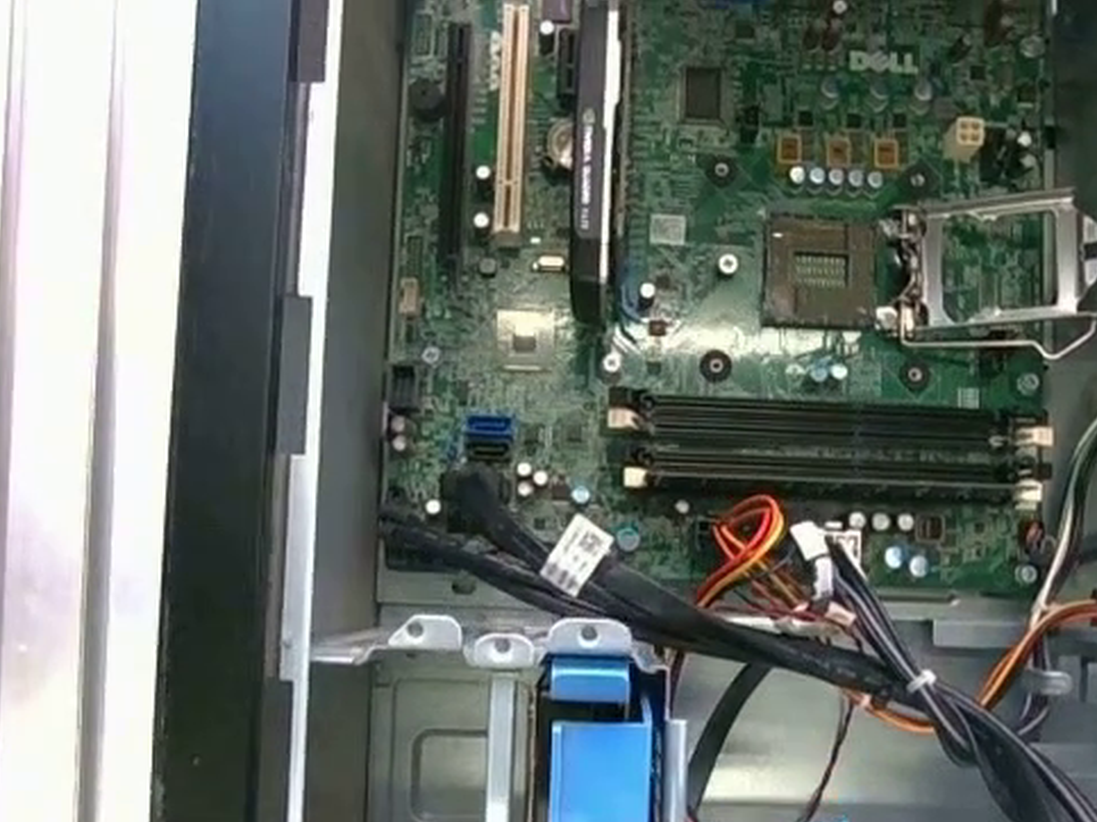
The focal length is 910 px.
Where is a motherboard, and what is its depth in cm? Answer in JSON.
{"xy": [666, 189], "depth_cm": 33.8}
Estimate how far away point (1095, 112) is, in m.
0.32
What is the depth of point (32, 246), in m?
0.35
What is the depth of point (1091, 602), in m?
0.32
